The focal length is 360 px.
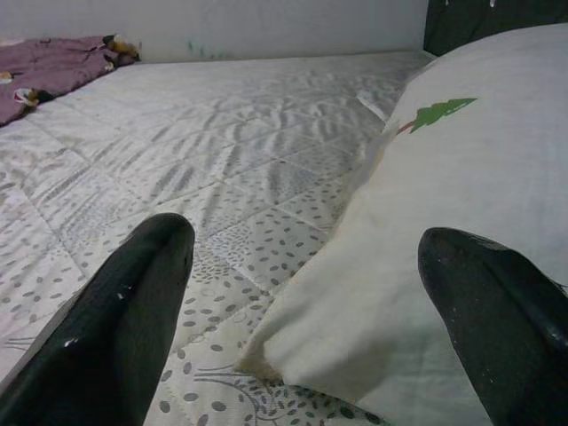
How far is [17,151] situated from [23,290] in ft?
1.384

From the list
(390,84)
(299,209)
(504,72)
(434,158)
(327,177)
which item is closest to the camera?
(434,158)

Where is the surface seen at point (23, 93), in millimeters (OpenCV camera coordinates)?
(-627, -284, 866)

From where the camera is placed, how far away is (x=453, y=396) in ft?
0.567

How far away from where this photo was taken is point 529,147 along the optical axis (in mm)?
184

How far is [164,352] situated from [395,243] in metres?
0.134

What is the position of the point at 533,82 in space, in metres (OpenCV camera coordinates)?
(0.159, -0.083, 0.231)

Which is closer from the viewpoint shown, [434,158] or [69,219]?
[434,158]

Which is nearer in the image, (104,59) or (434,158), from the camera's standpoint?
(434,158)

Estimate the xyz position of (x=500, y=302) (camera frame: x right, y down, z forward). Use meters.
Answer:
(0.041, 0.017, 0.069)

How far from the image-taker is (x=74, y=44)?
1.284 m

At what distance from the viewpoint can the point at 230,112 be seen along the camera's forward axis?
74.8cm

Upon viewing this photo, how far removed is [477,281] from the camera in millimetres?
77

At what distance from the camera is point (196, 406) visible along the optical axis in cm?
21.4

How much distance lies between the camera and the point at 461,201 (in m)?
0.180

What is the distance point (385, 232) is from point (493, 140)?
3.17 inches

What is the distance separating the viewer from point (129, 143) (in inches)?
24.30

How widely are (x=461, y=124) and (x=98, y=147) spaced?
0.574 m

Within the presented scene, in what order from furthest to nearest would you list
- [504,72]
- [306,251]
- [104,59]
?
[104,59] > [306,251] > [504,72]

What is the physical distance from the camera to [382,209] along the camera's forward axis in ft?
0.689

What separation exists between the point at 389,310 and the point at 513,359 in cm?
10.9

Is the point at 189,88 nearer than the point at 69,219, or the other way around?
the point at 69,219

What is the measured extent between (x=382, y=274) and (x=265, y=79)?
0.926 metres
